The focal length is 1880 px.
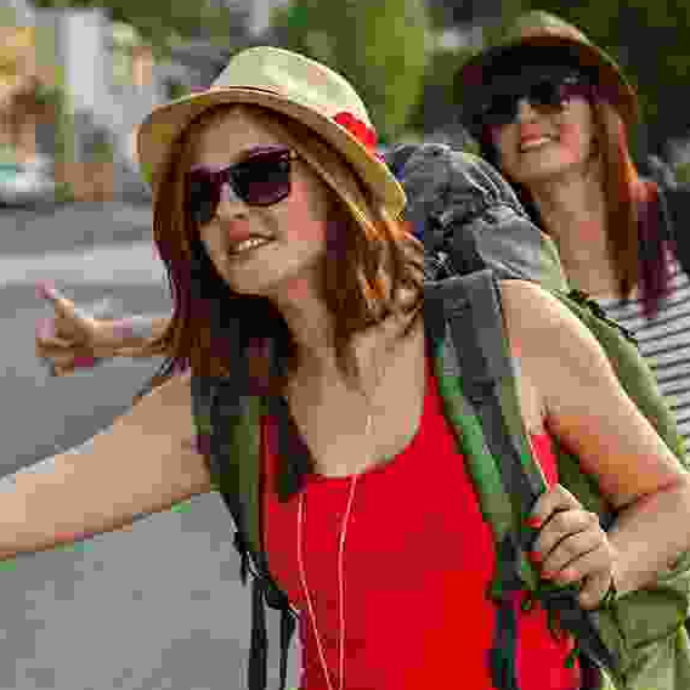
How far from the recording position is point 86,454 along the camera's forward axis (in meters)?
2.23

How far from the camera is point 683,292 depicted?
320cm

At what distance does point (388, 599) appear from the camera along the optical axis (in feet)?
6.77

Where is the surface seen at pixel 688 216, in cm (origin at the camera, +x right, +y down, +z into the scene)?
(58, -22, 320)

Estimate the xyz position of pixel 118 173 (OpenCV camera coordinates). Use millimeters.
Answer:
(-9170, -6958, 76402)

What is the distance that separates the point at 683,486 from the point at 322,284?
50 cm

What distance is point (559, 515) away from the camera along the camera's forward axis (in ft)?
6.58

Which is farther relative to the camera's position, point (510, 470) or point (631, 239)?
point (631, 239)

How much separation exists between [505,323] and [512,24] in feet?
4.48

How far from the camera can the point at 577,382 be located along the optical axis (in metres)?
2.12

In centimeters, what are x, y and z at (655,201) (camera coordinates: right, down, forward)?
(54, -25, 327)

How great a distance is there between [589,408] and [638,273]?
1.12 meters

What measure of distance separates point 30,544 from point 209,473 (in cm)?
25

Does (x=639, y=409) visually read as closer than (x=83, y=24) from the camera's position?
Yes

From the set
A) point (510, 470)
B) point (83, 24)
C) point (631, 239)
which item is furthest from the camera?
point (83, 24)

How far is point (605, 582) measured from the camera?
208 centimetres

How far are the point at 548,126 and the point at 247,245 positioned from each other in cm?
123

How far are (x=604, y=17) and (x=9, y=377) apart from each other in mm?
20611

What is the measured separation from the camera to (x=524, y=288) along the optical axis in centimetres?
214

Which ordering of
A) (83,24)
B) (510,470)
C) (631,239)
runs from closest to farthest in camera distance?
(510,470), (631,239), (83,24)

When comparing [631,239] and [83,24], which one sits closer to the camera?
[631,239]

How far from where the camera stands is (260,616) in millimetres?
2370

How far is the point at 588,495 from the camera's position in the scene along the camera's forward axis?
2.24 metres
